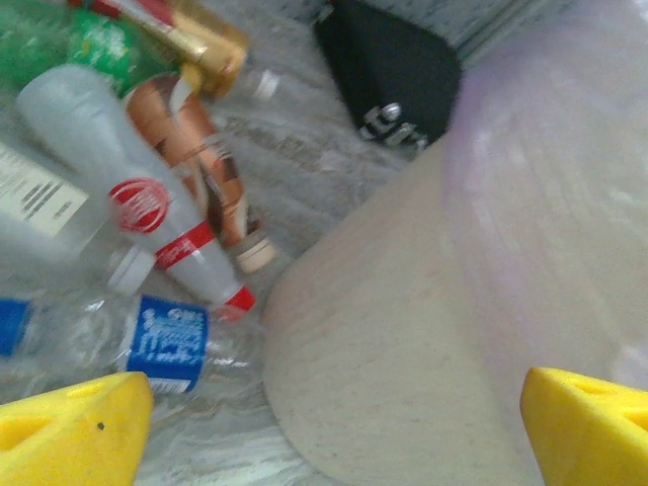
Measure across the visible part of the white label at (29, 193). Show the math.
Physical size: about 3.3 cm
Endpoints: (15, 218), (45, 169)
Size in pixels = sqrt((45 - 15)^2 + (218 - 169)^2) = 57 px
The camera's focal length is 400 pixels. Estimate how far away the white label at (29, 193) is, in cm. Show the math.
Distance = focal length * physical size / size in pixels = 400 * 3.3 / 57 = 23.2 cm
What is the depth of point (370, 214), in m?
0.240
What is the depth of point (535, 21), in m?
0.707
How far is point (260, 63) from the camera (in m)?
0.476
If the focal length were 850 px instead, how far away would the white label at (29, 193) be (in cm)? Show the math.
Distance = focal length * physical size / size in pixels = 850 * 3.3 / 57 = 49.2 cm
